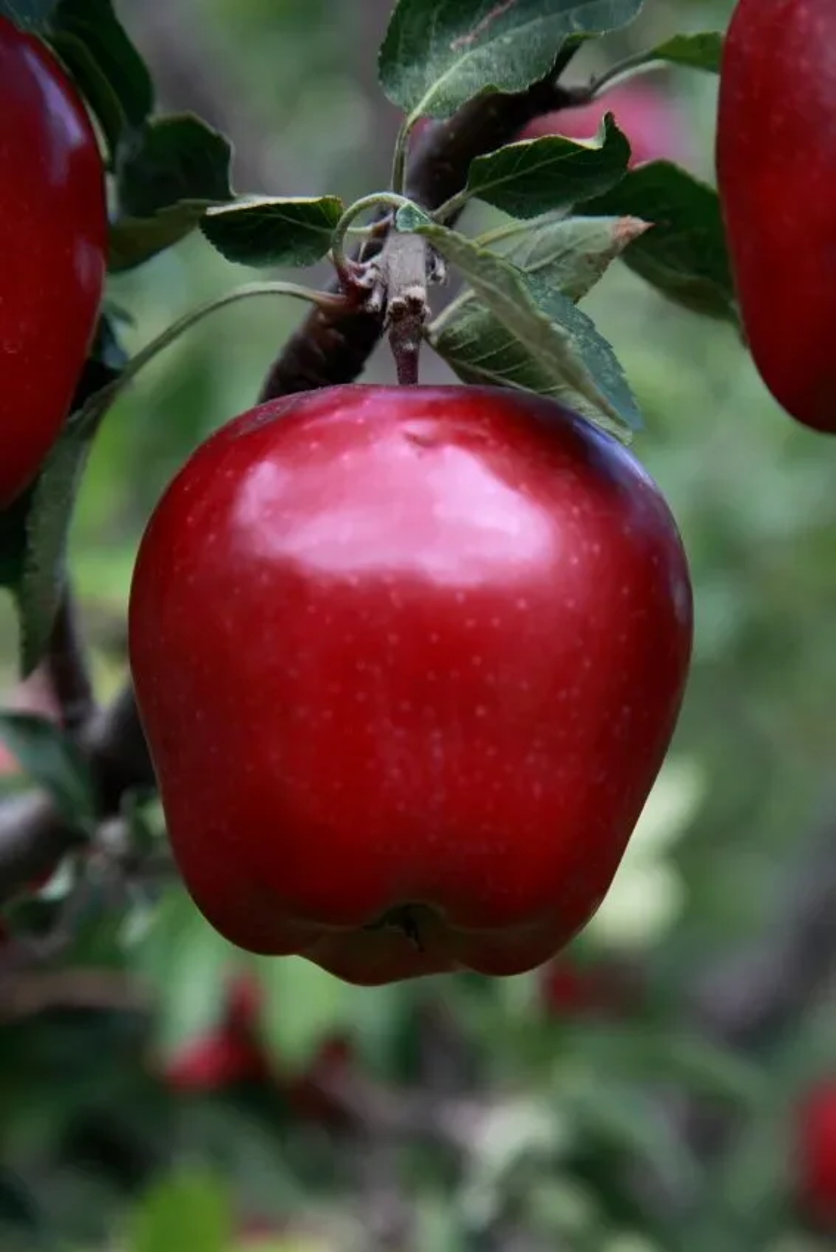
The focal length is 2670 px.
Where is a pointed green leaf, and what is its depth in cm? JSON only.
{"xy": [517, 312], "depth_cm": 33.1}
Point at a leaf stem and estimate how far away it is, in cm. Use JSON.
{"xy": [186, 324], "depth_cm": 36.9}
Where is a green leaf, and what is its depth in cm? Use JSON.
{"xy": [52, 527], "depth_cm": 38.3}
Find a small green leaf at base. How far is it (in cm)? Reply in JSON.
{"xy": [550, 172], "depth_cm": 35.9}
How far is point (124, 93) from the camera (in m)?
0.406
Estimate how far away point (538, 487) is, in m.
0.342
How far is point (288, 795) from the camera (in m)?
0.343
